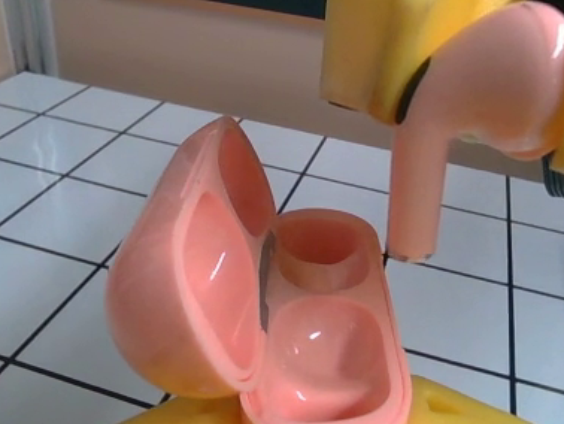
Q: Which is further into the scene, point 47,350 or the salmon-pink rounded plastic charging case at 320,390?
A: point 47,350
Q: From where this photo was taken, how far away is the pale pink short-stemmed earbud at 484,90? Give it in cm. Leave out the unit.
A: 5.8
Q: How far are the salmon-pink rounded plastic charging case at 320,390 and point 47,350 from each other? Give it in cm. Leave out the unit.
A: 34.0
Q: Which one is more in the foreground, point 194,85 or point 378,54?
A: point 378,54
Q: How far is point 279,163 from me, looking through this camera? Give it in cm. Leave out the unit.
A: 60.0
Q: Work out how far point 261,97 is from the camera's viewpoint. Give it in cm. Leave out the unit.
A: 73.4
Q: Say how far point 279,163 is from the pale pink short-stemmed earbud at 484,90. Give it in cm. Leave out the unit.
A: 54.3
